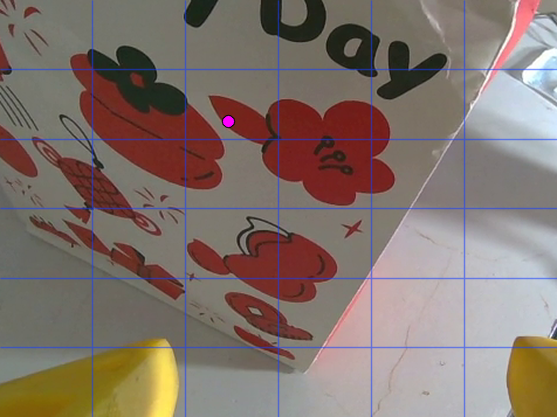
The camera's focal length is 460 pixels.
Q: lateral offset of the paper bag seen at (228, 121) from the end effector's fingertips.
3cm left
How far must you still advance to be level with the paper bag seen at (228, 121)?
6cm
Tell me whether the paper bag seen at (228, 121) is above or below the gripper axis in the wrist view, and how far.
3cm up
